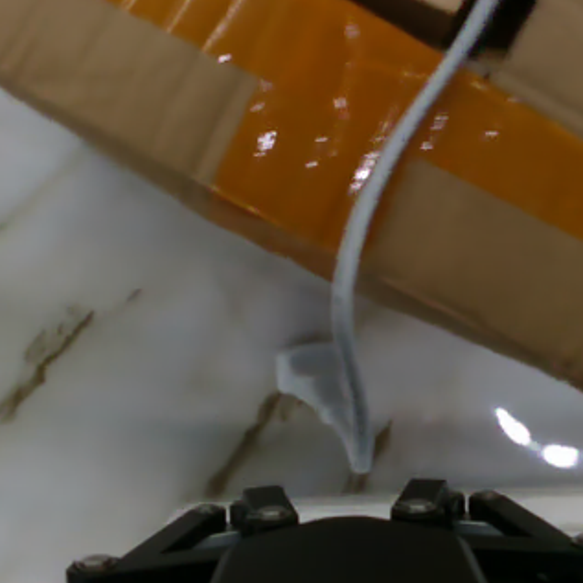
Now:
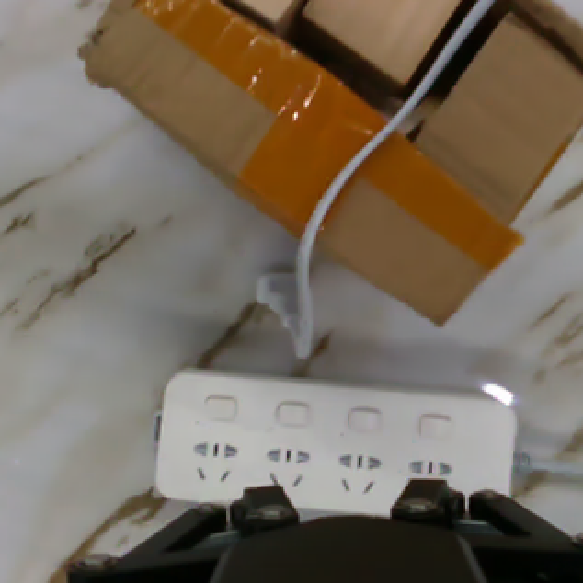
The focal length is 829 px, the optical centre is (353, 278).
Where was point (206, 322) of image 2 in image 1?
[211, 430]
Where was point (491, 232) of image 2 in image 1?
out of view
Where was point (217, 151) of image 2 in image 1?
[169, 152]
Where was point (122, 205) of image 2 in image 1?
[69, 281]
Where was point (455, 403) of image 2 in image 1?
out of view
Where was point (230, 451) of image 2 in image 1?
out of view
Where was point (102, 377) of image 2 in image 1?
[68, 534]
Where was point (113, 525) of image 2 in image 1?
out of view
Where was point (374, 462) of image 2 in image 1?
out of view
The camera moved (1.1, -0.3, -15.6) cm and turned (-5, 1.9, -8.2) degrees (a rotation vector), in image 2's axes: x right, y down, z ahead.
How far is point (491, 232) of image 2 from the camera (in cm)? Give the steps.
Same point in image 1: out of view, so can't triangulate
Depth by eye ≈ 36.6 cm
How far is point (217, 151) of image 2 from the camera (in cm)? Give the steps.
Same point in image 1: (169, 152)
Lens distortion: small
Corrected for the turn = (169, 152) rotated by (5, -1.9, 8.2) degrees = (162, 48)
Disparity in y = 48 − 151 = -103 px
Pixels from centre = 48 − 278 = -230 px
Depth = (focal length × move down − pixels from centre × move ahead) / disparity = (829 × (-0.3) − (-230) × (-15.6)) / (-103) = (-248.7 − 3588) / (-103) = -3836.7 / (-103) = 37.2 cm
